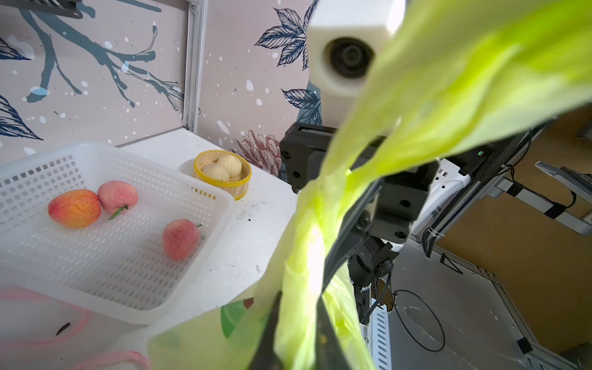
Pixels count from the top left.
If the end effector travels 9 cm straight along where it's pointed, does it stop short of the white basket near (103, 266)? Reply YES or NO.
YES

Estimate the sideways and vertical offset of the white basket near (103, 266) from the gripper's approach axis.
left 0.333 m and down 0.201 m

